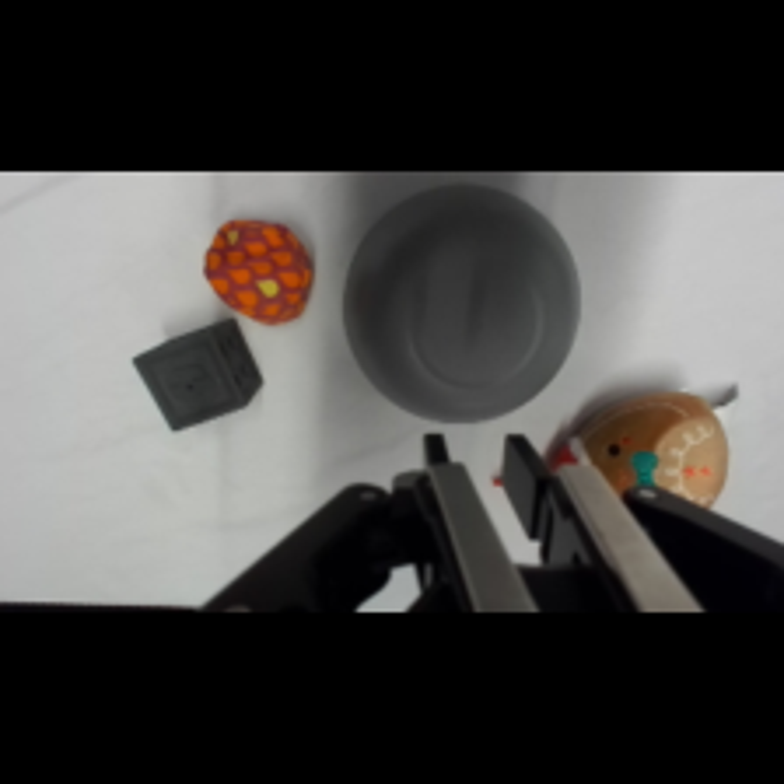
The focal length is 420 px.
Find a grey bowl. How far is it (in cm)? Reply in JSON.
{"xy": [460, 302], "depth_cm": 26.2}
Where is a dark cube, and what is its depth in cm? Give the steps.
Pixel: (197, 372)
Endpoints: (154, 395), (251, 356)
Apparent span = sqrt((251 - 154)^2 + (395 - 356)^2) = 105 px
Real span ≈ 6.9 cm
Distance = focal length * real span / apparent span = 420 * 6.9 / 105 = 27.6 cm
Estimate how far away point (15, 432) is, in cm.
33.7
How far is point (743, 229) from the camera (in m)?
0.318
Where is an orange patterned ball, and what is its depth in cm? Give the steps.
Pixel: (260, 271)
Endpoints: (207, 252), (310, 286)
Apparent span = sqrt((310 - 207)^2 + (286 - 252)^2) = 108 px
Real span ≈ 6.5 cm
Distance = focal length * real span / apparent span = 420 * 6.5 / 108 = 25.3 cm
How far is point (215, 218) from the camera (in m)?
0.295
